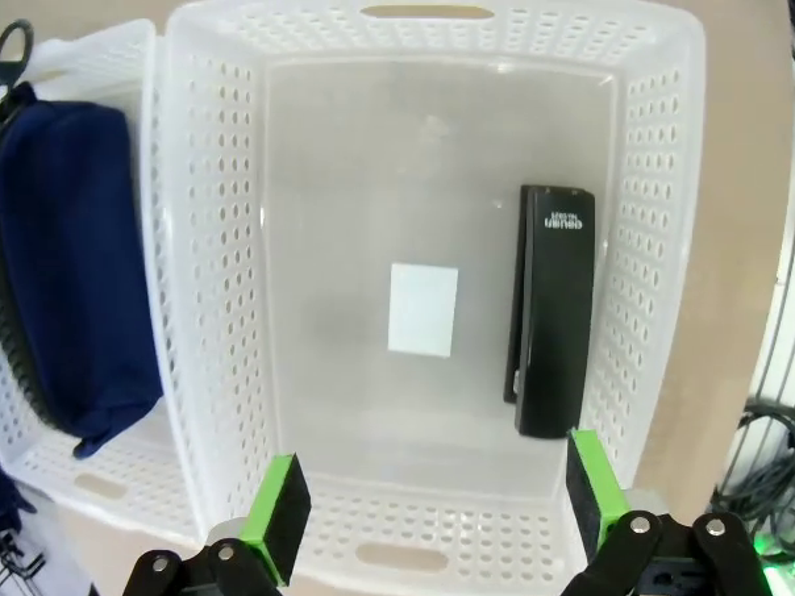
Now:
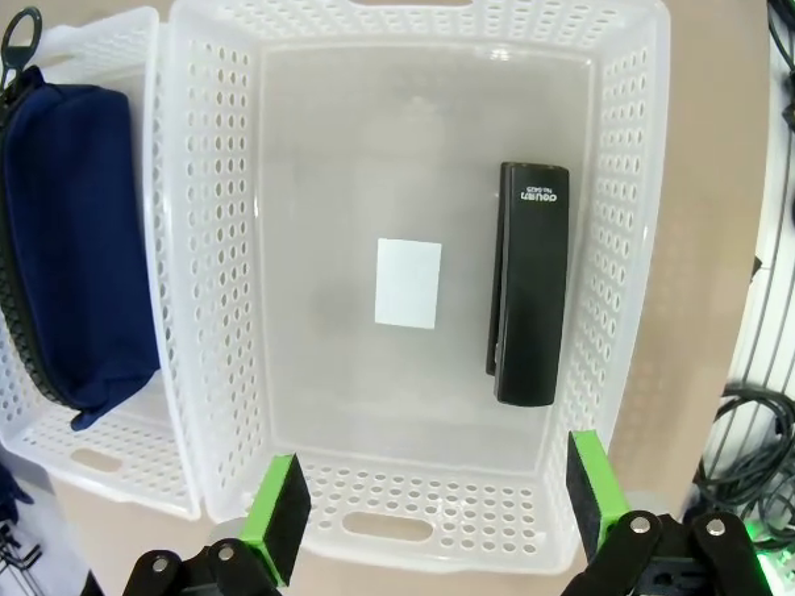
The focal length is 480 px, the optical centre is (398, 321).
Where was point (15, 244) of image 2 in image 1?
[10, 271]
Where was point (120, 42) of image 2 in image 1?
[116, 56]
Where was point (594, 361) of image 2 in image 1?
[618, 391]
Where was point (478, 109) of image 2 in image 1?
[496, 127]
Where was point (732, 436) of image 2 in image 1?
[745, 451]
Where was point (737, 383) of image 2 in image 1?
[752, 399]
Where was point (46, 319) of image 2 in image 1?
[45, 348]
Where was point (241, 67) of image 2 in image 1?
[244, 84]
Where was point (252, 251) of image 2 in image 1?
[258, 276]
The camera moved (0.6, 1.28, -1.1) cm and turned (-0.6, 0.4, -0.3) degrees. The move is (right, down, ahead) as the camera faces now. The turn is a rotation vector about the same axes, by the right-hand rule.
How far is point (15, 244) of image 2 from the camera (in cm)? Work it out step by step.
Same point in image 1: (10, 271)
Lens distortion: too large to triangulate
Depth by eye ≈ 19.6 cm
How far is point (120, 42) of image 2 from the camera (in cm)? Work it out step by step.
Same point in image 1: (116, 56)
Lens distortion: too large to triangulate
Depth by eye ≈ 19.8 cm
